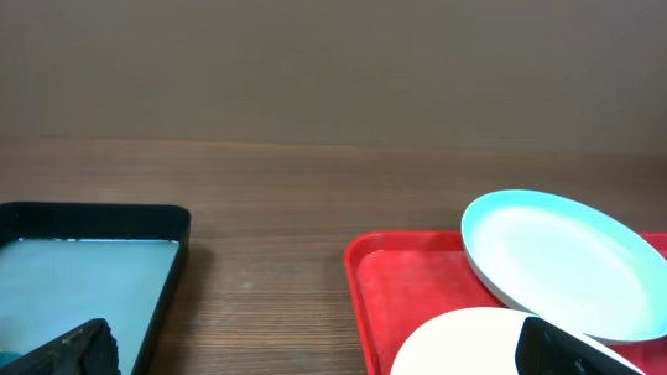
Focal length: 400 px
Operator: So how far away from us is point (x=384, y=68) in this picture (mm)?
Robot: 566
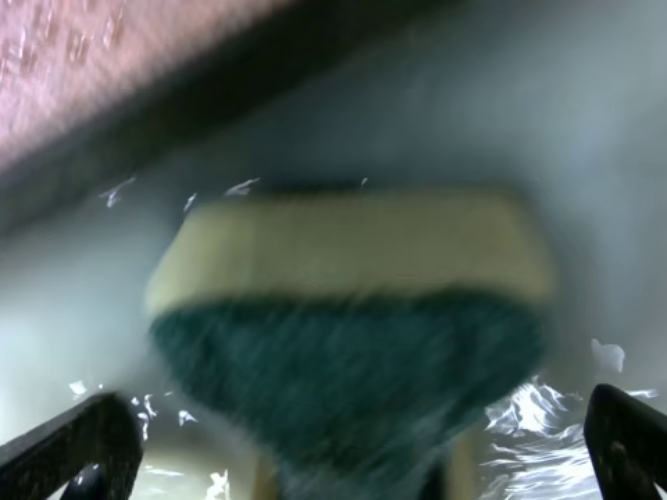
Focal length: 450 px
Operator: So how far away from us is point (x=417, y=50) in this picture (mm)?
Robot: 66
